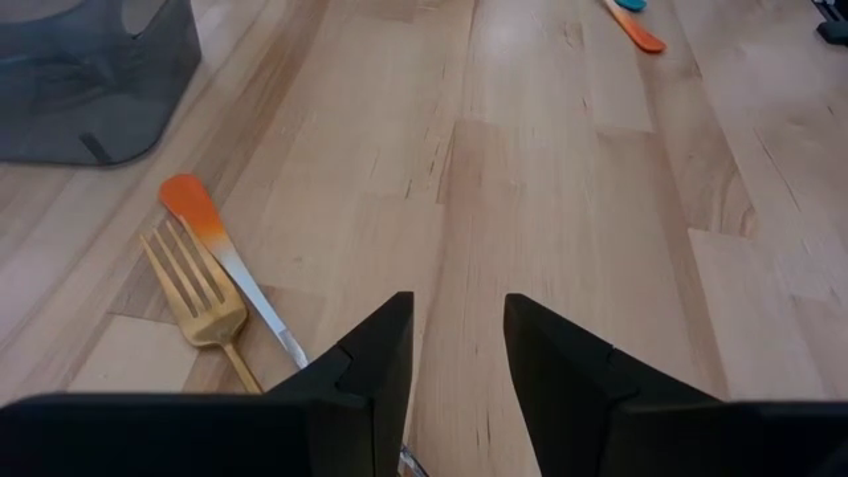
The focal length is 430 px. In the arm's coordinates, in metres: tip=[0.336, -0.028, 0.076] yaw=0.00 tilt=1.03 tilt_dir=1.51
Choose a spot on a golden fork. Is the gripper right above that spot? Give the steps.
Golden fork: at (210, 323)
Spot straight below the gripper: (432, 415)
Error right in the image ≈ -0.096 m
Error up in the image ≈ 0.034 m
Image right, in the arm's axes = (cos(yaw), sin(yaw)) = (cos(0.00), sin(0.00)) = (1.000, 0.000)
Image up, in the arm's axes = (-sin(yaw), cos(yaw)) = (0.000, 1.000)
Move = error right × image right + error up × image up = -0.096 × (1.000, 0.000) + 0.034 × (0.000, 1.000) = (-0.096, 0.034) m
Target = tip + move = (0.336, -0.028) + (-0.096, 0.034) = (0.240, 0.006) m
Distance to move = √((-0.096)² + 0.034²) = 0.102 m
Lined up (within 0.02 m)? 0.102 ≥ 0.02, so no
